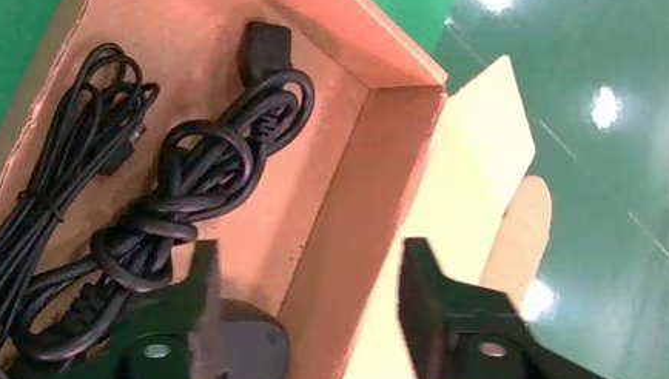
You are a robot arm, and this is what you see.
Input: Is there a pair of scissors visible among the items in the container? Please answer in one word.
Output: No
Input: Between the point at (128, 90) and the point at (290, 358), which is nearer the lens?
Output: the point at (128, 90)
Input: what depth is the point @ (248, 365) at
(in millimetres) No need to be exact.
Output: approx. 307 mm
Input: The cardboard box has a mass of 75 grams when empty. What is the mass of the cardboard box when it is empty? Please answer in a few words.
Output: 75 grams
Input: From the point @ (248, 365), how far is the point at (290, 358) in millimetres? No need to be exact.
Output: approx. 27 mm
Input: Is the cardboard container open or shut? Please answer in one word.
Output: Open
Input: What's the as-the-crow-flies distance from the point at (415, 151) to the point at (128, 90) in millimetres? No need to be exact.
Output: approx. 142 mm
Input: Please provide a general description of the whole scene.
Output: A brown cardboard box with its flap folded back holds bundled black cables and a dark, rounded object that is partly hidden. The box rests on a shiny green surface that reflects bright lights. Two dark gripper jaws are visible at the lower edge of the view.
